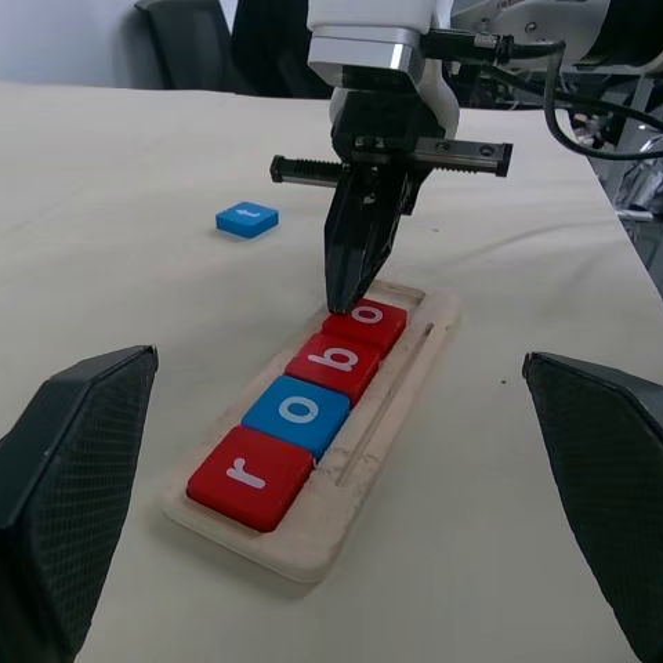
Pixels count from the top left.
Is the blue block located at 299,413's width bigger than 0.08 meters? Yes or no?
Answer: no
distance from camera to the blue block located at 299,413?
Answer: The camera is 21.0 centimeters from the blue block located at 299,413.
